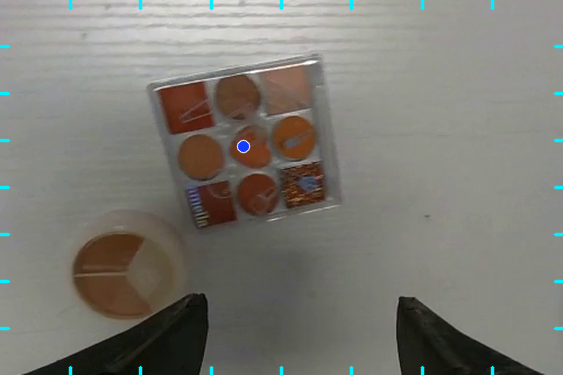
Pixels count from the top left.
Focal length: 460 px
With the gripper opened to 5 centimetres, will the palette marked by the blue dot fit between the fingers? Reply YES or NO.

NO

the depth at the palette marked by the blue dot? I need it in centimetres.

19.7 centimetres

